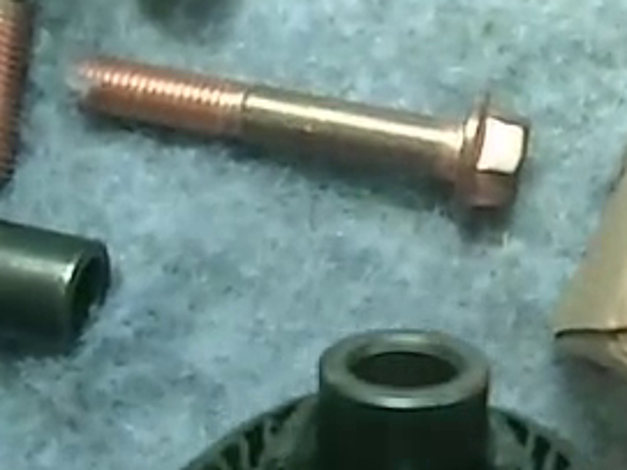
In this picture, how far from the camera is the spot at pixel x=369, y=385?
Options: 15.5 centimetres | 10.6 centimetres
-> 10.6 centimetres
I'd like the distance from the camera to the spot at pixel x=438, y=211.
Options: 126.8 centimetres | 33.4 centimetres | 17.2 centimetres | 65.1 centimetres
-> 17.2 centimetres
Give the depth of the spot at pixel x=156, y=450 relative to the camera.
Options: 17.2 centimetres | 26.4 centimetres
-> 17.2 centimetres
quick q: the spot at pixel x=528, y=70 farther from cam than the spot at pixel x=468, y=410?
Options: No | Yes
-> Yes
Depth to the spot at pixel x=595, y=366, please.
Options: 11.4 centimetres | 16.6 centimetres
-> 16.6 centimetres
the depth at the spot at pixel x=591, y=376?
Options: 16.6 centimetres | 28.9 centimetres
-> 16.6 centimetres
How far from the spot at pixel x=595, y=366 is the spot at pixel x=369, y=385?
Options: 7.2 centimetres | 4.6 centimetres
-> 7.2 centimetres
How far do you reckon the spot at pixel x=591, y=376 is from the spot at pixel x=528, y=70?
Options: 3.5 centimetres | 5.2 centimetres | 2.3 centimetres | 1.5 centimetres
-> 5.2 centimetres
